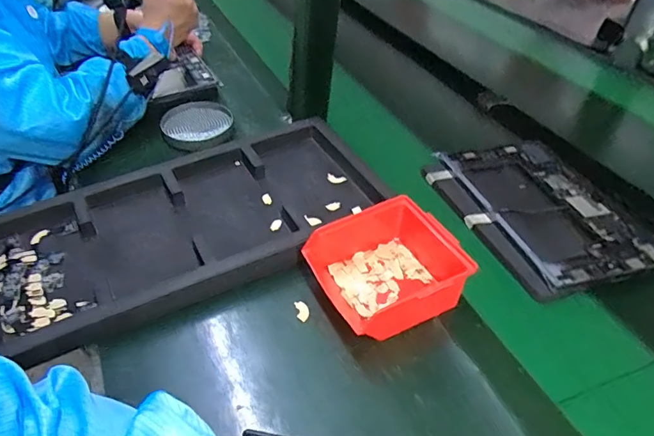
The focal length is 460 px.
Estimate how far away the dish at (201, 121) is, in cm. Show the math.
Opposite edges: (159, 124), (233, 119)
Physical size ≈ 12.6 cm
Apparent size = sqrt((233 - 159)^2 + (124 - 119)^2) = 74 px
Depth = focal length * physical size / apparent size = 460 * 12.6 / 74 = 78.3 cm
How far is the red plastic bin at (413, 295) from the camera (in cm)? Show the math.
Opposite edges: (326, 296), (453, 236)
Physical size ≈ 15.1 cm
Apparent size = sqrt((453 - 326)^2 + (296 - 236)^2) = 140 px
Depth = focal length * physical size / apparent size = 460 * 15.1 / 140 = 49.6 cm
